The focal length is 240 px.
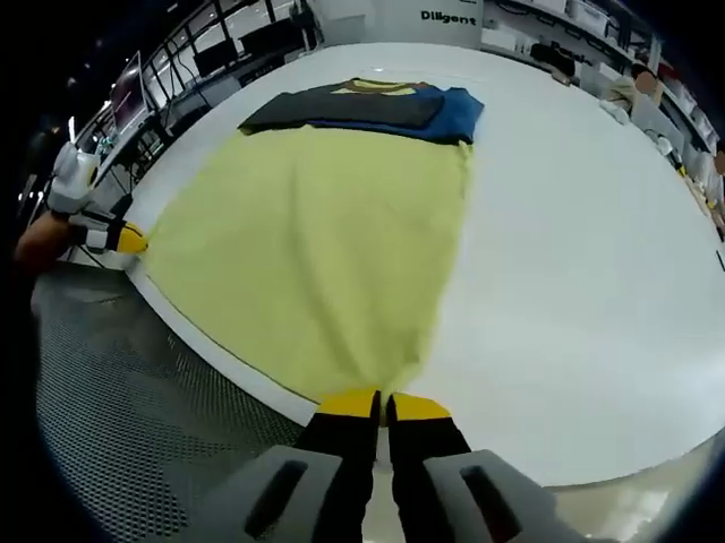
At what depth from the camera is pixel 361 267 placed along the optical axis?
0.150 m

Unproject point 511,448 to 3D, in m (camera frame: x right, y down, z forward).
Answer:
(0.075, 0.092, 0.094)

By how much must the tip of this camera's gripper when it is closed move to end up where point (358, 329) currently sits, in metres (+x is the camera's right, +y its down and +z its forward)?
(-0.021, -0.030, 0.006)

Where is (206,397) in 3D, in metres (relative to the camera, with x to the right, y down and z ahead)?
(-0.118, 0.079, 0.121)

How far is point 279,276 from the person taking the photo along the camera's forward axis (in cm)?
15.4

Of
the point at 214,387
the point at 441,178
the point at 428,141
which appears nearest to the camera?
the point at 214,387

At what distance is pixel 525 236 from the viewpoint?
5.90 inches

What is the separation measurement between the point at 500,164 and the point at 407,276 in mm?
154

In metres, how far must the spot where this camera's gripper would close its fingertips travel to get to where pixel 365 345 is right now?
0.028

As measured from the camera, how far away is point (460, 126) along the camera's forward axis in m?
0.193

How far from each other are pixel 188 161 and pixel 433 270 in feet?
1.443

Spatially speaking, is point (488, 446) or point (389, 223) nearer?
point (488, 446)

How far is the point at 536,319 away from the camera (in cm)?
12.5

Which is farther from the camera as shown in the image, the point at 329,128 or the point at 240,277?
the point at 329,128

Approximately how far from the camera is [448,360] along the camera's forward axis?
0.399 ft

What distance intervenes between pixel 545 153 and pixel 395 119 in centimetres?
18.0

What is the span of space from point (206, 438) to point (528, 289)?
240mm

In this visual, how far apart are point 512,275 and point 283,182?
20.5cm

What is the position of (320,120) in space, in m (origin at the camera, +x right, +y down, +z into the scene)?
(-0.071, -0.205, 0.242)

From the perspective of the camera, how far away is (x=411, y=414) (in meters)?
0.085

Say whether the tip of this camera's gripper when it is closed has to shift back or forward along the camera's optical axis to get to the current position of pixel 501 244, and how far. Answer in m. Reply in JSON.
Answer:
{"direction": "forward", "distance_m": 0.021}

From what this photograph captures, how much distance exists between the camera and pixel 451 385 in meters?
0.116

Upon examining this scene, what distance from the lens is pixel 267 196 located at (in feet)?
0.631

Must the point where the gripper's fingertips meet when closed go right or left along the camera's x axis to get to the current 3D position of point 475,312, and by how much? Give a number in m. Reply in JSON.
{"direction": "right", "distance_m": 0.046}

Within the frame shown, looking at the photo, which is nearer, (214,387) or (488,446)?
(488,446)

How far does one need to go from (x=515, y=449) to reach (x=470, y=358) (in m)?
0.065

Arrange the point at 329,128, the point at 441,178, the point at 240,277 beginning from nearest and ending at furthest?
the point at 240,277 → the point at 441,178 → the point at 329,128
